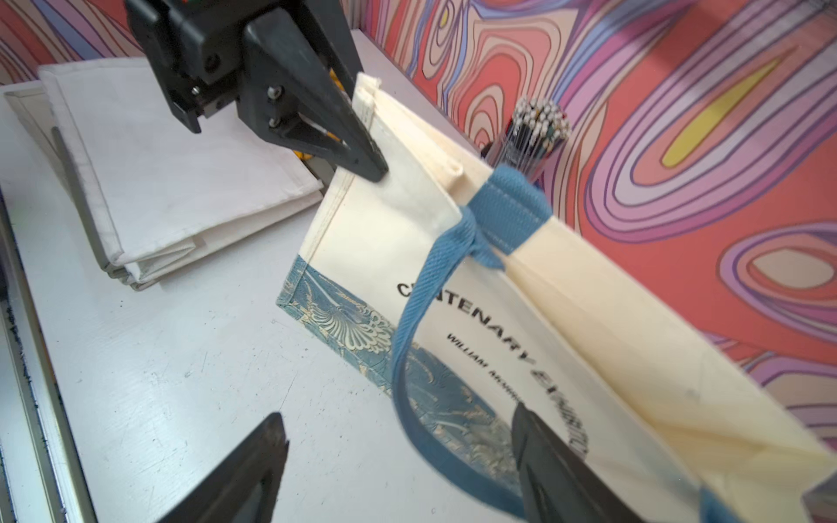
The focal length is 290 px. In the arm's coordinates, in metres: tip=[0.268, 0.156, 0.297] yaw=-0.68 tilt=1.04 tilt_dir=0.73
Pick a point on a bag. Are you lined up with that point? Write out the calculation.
Bag: at (553, 334)
Going straight down, the gripper lands at: (341, 446)
Error right in the image ≈ 0.089 m
Error up in the image ≈ 0.045 m
Image right, in the arm's axes = (cos(yaw), sin(yaw)) = (cos(-0.68), sin(-0.68)) = (0.778, -0.629)
Image up, in the arm's axes = (-sin(yaw), cos(yaw)) = (0.629, 0.778)
Move = error right · image right + error up · image up = 0.089 · (0.778, -0.629) + 0.045 · (0.629, 0.778) = (0.098, -0.021) m
Goal = tip + move = (0.268, 0.156) + (0.098, -0.021) = (0.366, 0.135) m
Distance to move = √(0.098² + (-0.021)²) = 0.100 m
Lined up (within 0.02 m)? 0.100 ≥ 0.02, so no
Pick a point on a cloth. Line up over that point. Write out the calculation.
Cloth: at (178, 191)
Going straight down, the gripper lands at: (341, 446)
Error right in the image ≈ -0.240 m
Error up in the image ≈ 0.261 m
Image right, in the arm's axes = (cos(yaw), sin(yaw)) = (cos(-0.68), sin(-0.68)) = (0.778, -0.629)
Image up, in the arm's axes = (-sin(yaw), cos(yaw)) = (0.629, 0.778)
Move = error right · image right + error up · image up = -0.240 · (0.778, -0.629) + 0.261 · (0.629, 0.778) = (-0.023, 0.354) m
Goal = tip + move = (0.268, 0.156) + (-0.023, 0.354) = (0.245, 0.510) m
Distance to move = √((-0.023)² + 0.354²) = 0.355 m
Lined up already (within 0.02 m)? 0.355 ≥ 0.02, so no
